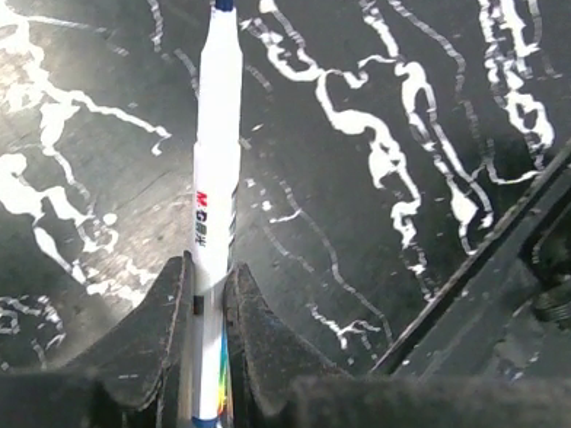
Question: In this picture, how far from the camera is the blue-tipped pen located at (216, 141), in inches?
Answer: 4.6 in.

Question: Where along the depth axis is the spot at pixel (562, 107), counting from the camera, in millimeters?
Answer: Close to 372 mm.

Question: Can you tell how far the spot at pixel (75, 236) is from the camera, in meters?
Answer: Around 0.220 m.

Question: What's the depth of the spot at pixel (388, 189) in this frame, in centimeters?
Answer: About 30.2 cm from the camera.

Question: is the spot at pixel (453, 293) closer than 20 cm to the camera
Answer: No

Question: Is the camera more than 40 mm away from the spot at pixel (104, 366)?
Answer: Yes

